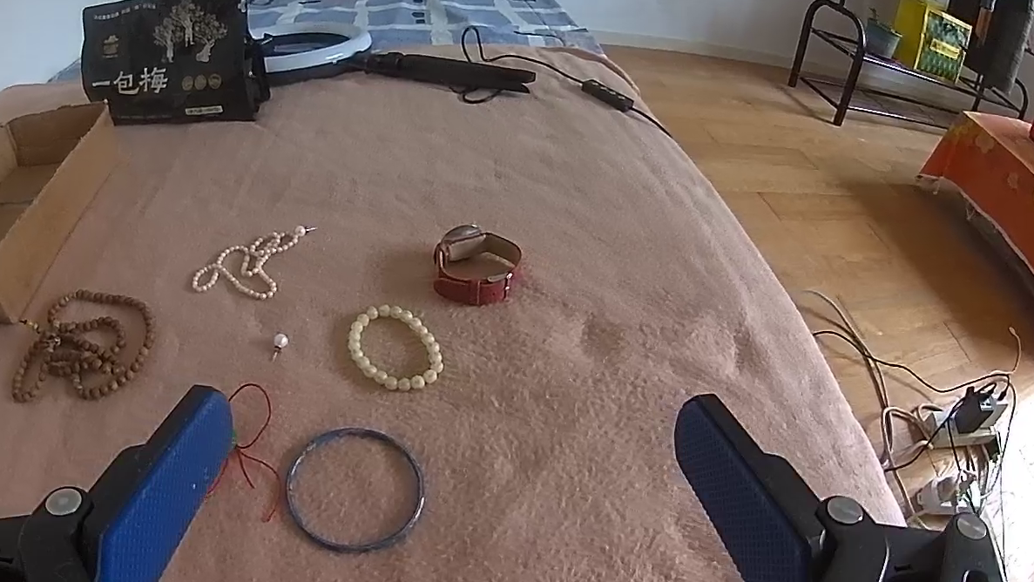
gripper aperture needed for the red watch at column 466, row 240? [inches]
Answer:
2.3
From the cardboard box at column 30, row 169, how far is the clothes rack at column 848, row 43? [inches]
Answer:
87.2
How far is the cardboard box at column 30, row 169 from me, looking through this camera? [inches]
Answer:
18.5
